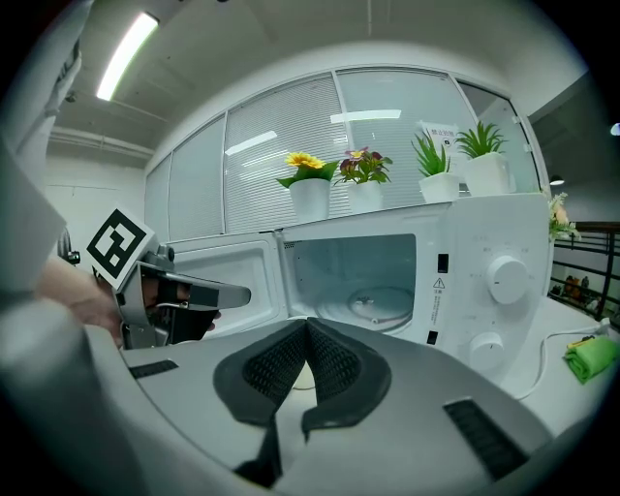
**depth of the spot at (213, 231)
Use centimeters. Return JSON.**
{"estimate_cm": 121.2}

**How far away does the spot at (256, 219) sit from the point where this was shot in centimeters? Return JSON.**
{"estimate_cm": 107.7}

**depth check: the spot at (401, 307) vs the spot at (326, 289), which is farther
Return JSON.**
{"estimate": "spot at (326, 289)"}

**what depth is the spot at (296, 226) at
Use centimeters. Return JSON.**
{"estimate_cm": 30.4}

